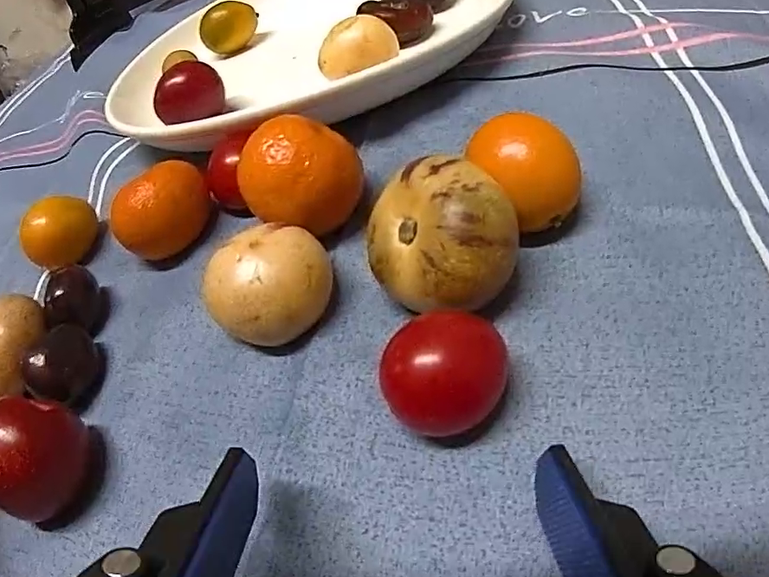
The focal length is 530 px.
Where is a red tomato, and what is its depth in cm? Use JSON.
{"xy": [442, 371], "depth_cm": 11.8}
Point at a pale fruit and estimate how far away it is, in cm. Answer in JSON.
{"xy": [442, 226], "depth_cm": 13.3}
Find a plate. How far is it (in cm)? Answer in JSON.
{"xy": [274, 78], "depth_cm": 28.2}
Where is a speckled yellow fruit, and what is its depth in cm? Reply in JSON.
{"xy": [58, 230], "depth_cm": 21.0}
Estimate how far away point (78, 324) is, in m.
0.181
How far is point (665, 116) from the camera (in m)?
0.188
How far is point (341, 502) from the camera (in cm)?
12.9
